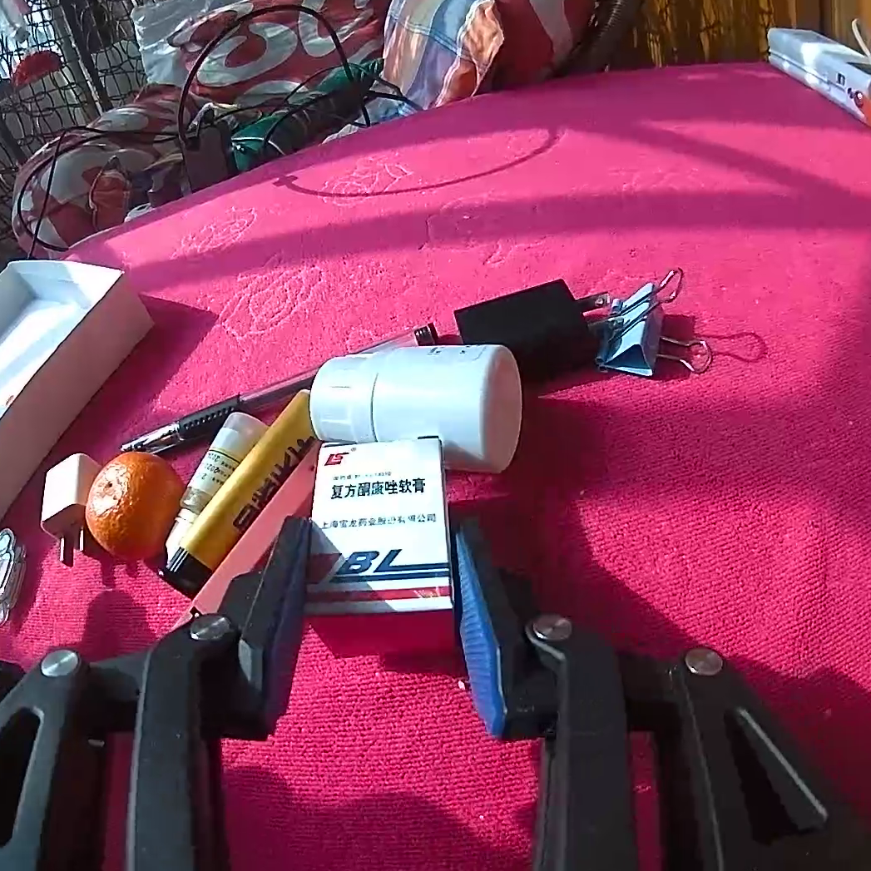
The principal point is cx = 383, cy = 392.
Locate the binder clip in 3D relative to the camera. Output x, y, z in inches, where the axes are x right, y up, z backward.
(3.2, 0.8, -5.8)
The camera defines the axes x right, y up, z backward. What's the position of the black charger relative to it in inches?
(1.8, 0.8, -6.1)
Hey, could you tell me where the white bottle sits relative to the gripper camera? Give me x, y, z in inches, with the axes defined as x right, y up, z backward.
(0.4, -0.1, -5.2)
